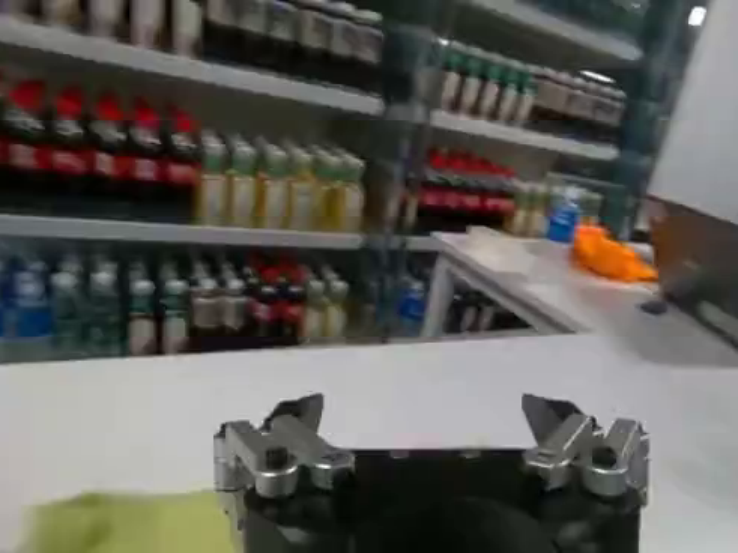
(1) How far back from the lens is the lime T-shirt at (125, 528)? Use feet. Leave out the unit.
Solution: 1.0
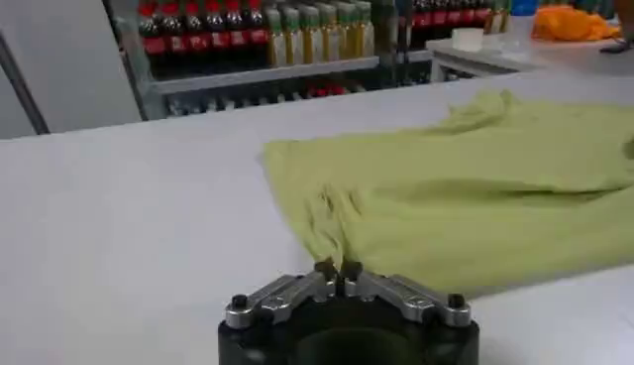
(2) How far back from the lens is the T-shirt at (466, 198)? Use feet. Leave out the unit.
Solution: 1.0
